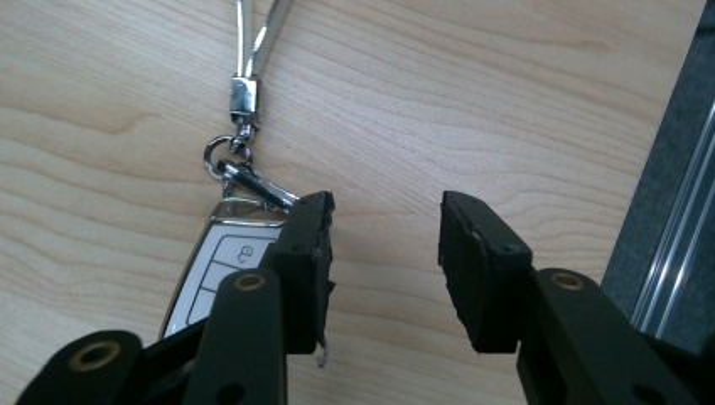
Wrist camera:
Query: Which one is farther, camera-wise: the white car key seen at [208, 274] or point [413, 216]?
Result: Point [413, 216].
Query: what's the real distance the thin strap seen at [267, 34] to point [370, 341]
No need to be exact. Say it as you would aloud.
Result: Thirteen centimetres.
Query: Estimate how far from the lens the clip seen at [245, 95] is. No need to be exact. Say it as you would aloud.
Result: Fourteen centimetres.
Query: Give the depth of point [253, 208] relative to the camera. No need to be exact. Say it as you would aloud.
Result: Fourteen centimetres.
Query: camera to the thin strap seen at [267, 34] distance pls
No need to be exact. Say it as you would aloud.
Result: Fourteen centimetres.
